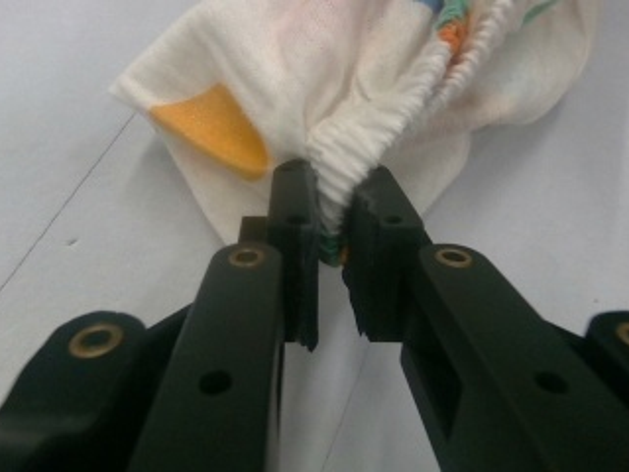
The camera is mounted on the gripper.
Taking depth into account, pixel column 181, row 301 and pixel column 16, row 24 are 4 inches apart.
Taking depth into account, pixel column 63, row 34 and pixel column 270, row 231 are 5 inches apart.
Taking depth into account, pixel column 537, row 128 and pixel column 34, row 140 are 6 inches apart.
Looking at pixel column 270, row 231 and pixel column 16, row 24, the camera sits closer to pixel column 270, row 231.
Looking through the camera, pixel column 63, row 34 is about 5 inches away.
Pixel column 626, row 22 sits 7 inches from the camera.
